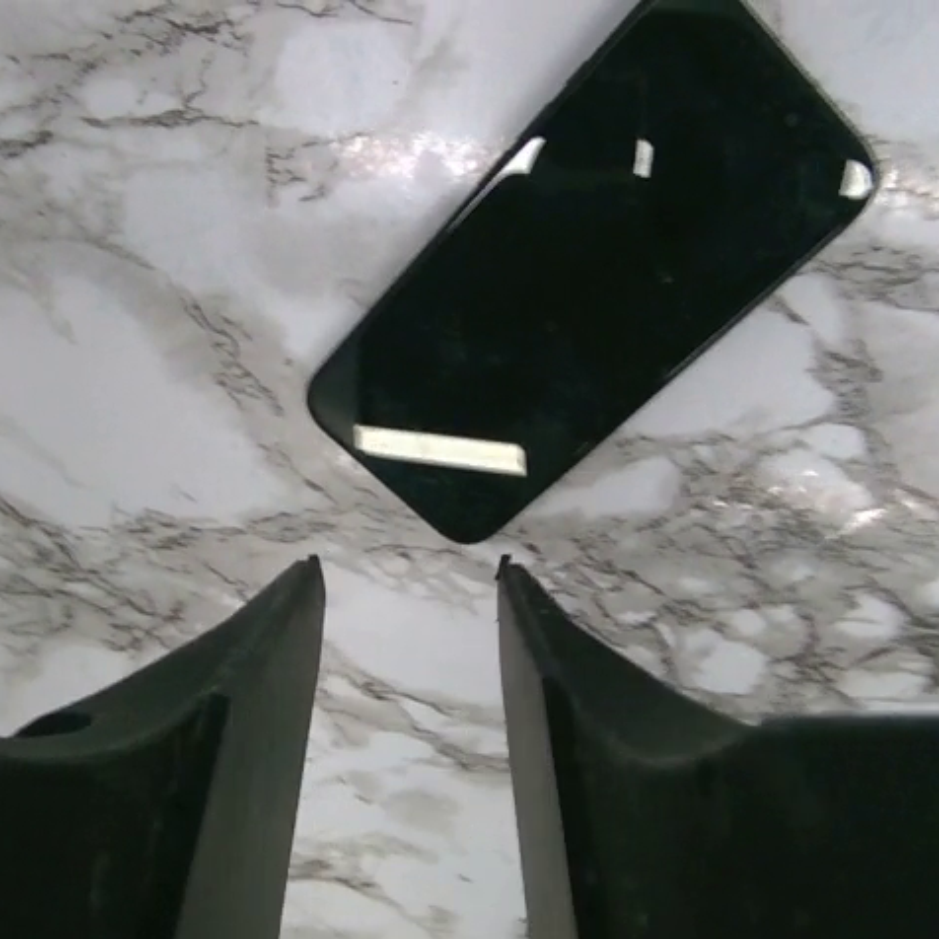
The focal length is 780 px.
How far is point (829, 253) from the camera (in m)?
0.194
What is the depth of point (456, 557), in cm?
24.5
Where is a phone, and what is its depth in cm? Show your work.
Location: (596, 267)
Edges: (395, 494), (792, 60)
Span in the image = sqrt((792 - 395)^2 + (494 - 60)^2) = 588 px
Actual span ≈ 14.7 cm
Depth = focal length * actual span / span in the image = 780 * 14.7 / 588 = 19.5 cm
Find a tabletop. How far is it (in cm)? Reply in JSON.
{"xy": [44, 296], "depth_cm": 22.6}
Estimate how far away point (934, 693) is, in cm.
24.3
